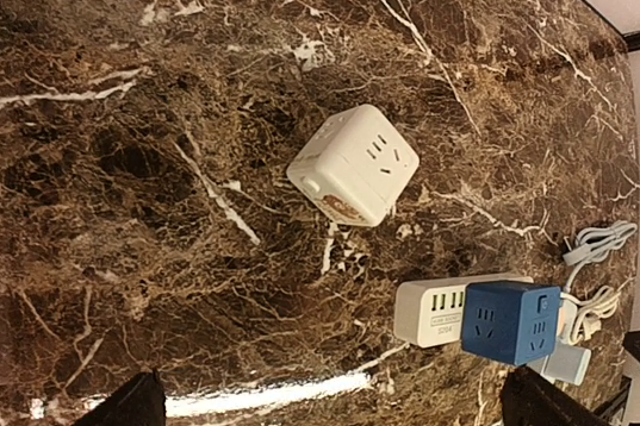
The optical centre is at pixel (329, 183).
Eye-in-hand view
What translation, in centimetres, carries the fingertip point onto the white rectangular power strip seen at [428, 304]? Express it along the camera axes: x right, y down, z forward.
[7.4, 3.8, 20.7]
quick one: x, y, z of the white cube socket adapter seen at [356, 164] from the camera in centimetres? axes x right, y down, z forward.
[1.6, -1.1, 24.0]
